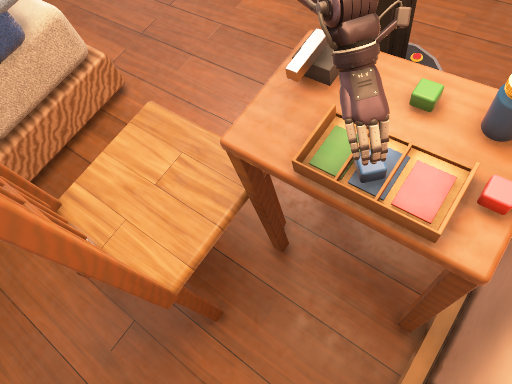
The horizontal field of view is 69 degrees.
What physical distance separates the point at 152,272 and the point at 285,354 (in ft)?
2.001

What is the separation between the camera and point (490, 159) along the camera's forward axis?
27.79 inches

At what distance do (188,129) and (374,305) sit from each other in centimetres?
91.8

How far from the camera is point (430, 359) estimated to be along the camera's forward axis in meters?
1.172

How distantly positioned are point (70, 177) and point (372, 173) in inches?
67.12

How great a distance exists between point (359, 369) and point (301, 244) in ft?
1.617

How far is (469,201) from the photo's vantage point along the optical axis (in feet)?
2.226

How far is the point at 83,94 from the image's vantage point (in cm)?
191.7

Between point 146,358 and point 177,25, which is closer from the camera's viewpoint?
point 146,358

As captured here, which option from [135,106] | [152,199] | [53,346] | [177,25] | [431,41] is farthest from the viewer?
[177,25]

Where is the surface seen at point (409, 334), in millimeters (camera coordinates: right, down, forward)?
(534, 496, 1295)

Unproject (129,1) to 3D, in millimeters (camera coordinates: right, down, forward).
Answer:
(-857, -1291, 2521)

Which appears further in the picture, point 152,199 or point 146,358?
point 146,358

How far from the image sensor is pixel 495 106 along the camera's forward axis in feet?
2.187

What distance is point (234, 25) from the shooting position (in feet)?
7.214

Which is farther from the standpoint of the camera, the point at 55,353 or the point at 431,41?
the point at 431,41

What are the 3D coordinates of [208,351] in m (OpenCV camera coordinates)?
(-0.179, 0.602, 1.403)

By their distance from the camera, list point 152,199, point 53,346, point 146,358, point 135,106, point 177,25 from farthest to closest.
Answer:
point 177,25, point 135,106, point 53,346, point 146,358, point 152,199

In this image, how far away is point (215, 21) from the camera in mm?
2250

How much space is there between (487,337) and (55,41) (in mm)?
1988

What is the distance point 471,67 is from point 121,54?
76.06 inches

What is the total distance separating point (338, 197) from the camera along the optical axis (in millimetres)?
733

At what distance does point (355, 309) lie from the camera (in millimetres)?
1366
